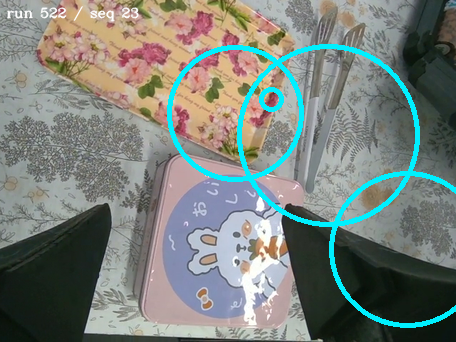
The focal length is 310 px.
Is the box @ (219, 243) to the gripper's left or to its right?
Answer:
Right.
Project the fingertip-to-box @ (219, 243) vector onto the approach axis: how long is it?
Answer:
3.1 inches.
